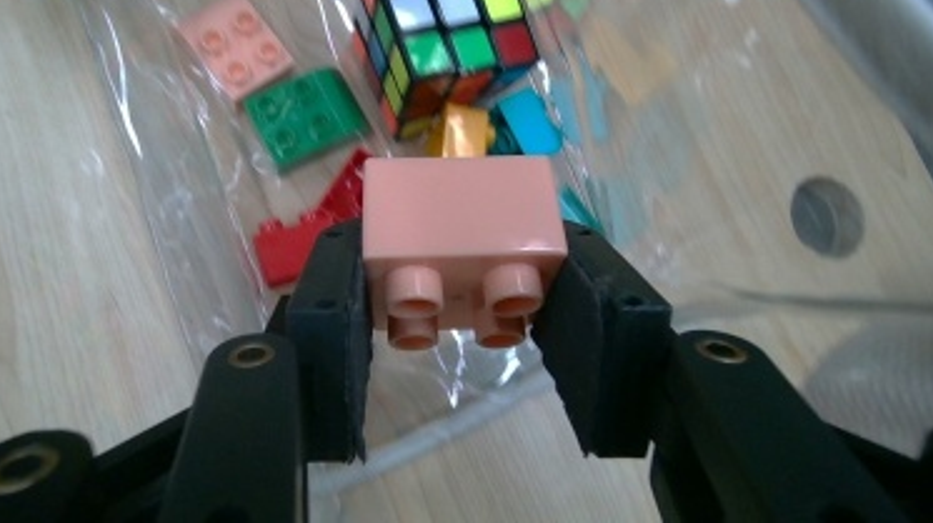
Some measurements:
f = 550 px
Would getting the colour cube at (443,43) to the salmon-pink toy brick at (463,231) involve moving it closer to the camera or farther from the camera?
closer
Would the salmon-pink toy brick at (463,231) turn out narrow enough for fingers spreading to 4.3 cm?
yes
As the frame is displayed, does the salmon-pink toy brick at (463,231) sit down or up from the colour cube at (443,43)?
down
